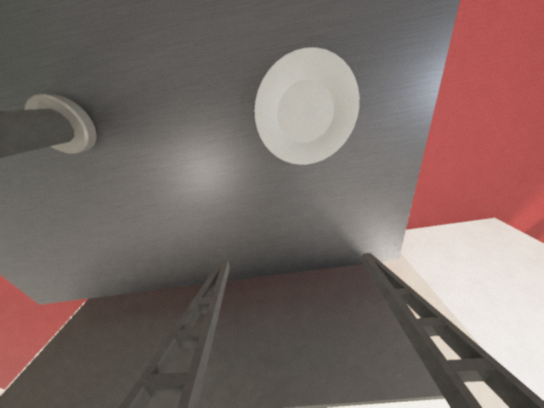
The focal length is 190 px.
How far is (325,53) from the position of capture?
26.6 cm

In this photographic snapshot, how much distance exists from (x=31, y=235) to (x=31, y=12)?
1.484 ft

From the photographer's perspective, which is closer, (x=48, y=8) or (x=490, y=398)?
(x=48, y=8)

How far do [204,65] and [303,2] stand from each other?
0.161 meters

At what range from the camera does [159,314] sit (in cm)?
60.4

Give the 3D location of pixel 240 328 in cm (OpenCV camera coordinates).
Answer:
(-9.0, 35.1, 52.3)

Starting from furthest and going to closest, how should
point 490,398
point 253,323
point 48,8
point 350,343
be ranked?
1. point 490,398
2. point 253,323
3. point 350,343
4. point 48,8

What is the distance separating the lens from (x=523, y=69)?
889 millimetres

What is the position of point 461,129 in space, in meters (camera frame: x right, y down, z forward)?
(1.045, -0.409, 1.020)

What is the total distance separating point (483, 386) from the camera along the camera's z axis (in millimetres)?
756

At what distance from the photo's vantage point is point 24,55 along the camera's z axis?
0.898 ft

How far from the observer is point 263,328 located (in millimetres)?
513

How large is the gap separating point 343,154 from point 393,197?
15.7 cm

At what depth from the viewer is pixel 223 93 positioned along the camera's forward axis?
30.1 cm

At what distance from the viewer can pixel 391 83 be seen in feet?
0.976

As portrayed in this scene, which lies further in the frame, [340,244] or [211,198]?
[340,244]

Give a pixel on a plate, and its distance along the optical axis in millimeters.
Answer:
(307, 105), 308 millimeters

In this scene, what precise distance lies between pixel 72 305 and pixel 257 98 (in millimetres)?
2608
